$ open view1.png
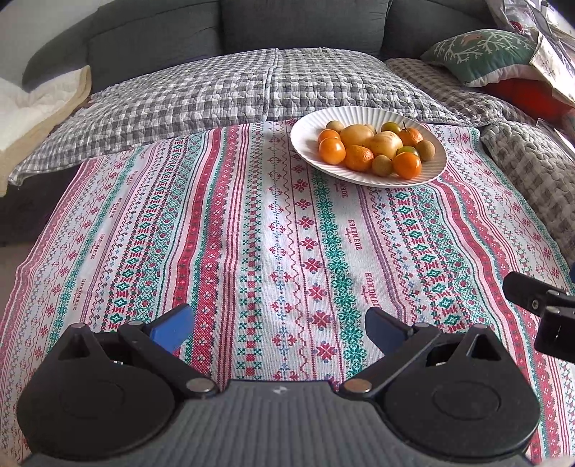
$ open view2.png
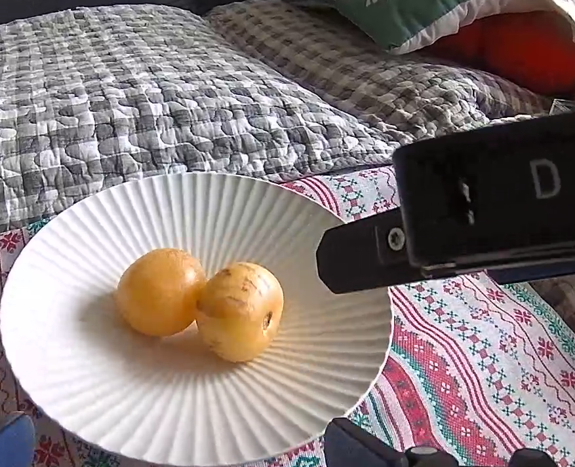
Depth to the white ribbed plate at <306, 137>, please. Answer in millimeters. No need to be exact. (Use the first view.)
347 mm
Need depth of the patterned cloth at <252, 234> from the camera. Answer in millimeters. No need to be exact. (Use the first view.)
272 mm
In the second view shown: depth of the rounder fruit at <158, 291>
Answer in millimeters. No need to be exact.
246 mm
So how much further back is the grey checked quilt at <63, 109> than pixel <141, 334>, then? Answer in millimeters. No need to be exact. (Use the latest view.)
105 mm
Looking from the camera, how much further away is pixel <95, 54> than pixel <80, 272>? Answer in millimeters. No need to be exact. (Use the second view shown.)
243 mm
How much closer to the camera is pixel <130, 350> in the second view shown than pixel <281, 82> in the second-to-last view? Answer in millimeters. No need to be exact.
186 mm
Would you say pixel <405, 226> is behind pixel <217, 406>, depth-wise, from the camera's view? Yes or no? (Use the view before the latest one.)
Yes
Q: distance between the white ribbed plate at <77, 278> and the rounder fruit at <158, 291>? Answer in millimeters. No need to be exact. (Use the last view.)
63 mm
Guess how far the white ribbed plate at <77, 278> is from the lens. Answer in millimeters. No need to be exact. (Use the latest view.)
271 mm
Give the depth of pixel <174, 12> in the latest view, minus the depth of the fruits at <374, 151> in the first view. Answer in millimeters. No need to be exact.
404 mm
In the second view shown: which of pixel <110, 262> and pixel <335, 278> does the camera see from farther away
Pixel <110, 262>
